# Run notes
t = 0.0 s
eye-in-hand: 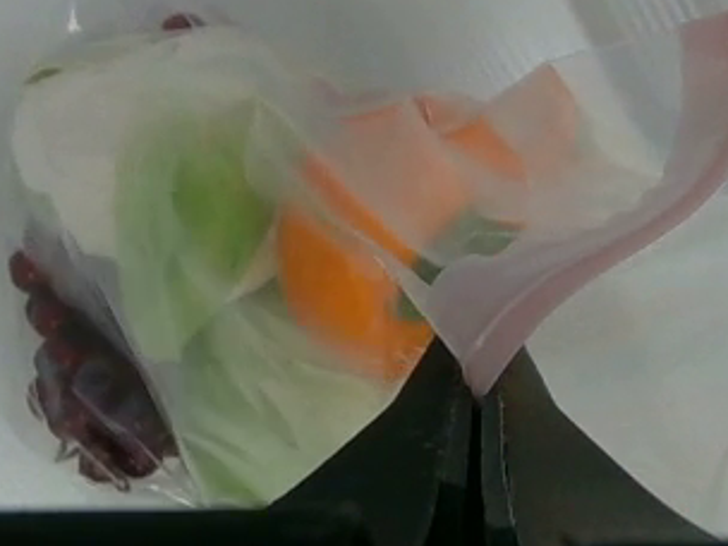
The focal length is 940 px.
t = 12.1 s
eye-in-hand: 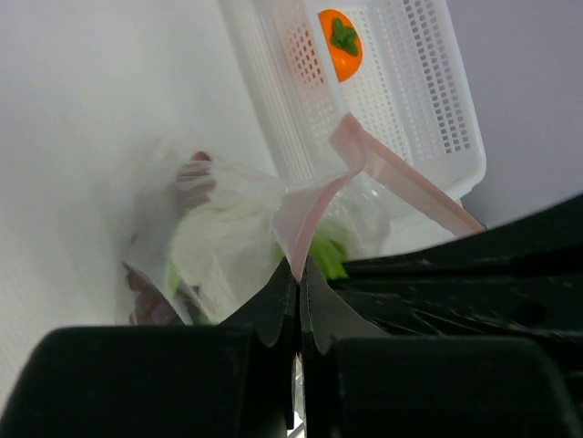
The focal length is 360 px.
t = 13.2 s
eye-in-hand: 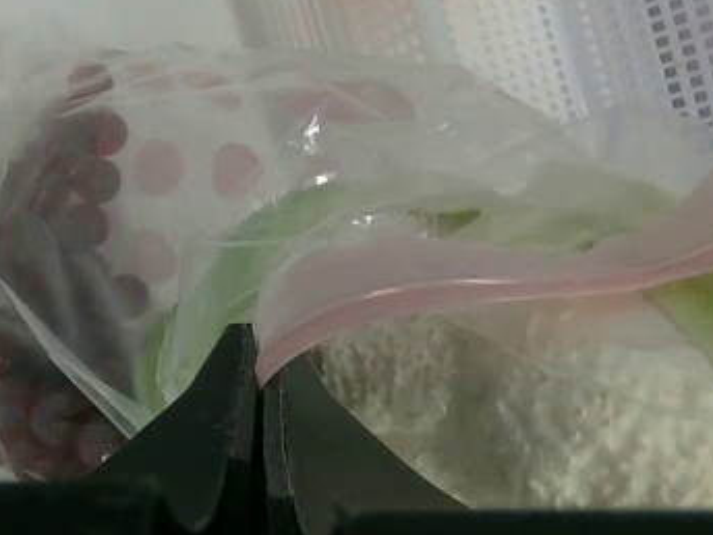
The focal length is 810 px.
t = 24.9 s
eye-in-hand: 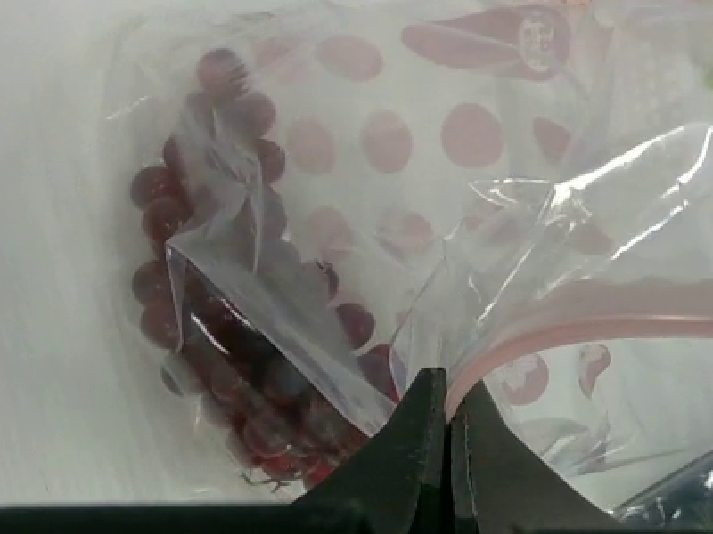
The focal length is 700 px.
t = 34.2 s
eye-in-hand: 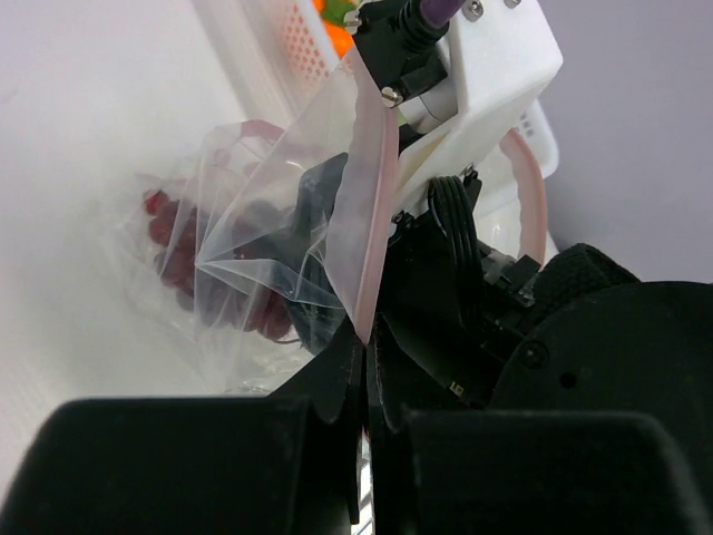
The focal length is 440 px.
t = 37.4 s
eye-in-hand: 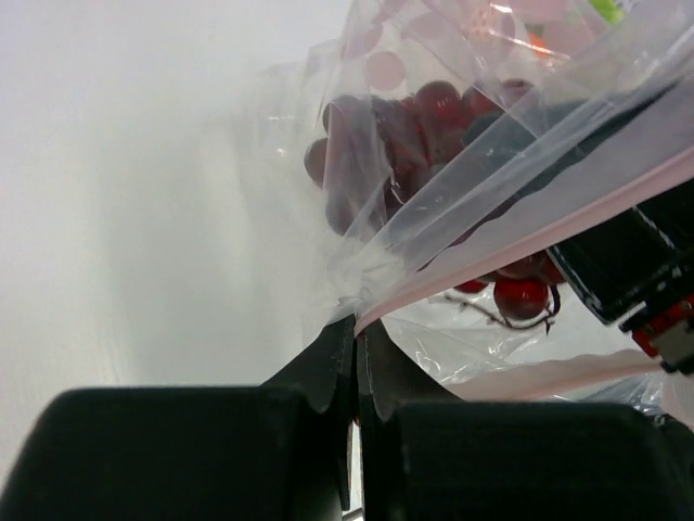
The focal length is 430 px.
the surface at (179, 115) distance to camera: 11.9 inches
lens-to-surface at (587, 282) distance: 4.5 inches
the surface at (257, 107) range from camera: 13.0 inches
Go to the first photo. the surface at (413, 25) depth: 16.8 inches
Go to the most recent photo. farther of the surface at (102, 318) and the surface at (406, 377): the surface at (102, 318)
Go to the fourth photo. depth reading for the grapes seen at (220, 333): 11.8 inches
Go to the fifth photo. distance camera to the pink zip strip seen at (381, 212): 5.1 inches
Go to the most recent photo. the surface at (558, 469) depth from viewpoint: 1.2 inches
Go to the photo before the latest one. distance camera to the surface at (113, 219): 13.0 inches
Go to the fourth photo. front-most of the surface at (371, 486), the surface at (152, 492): the surface at (371, 486)
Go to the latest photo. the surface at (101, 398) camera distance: 1.3 inches
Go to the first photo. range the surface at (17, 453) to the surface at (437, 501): 15.0 inches
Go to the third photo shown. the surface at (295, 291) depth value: 5.1 inches
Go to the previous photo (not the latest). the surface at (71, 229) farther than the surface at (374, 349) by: 8.0 inches
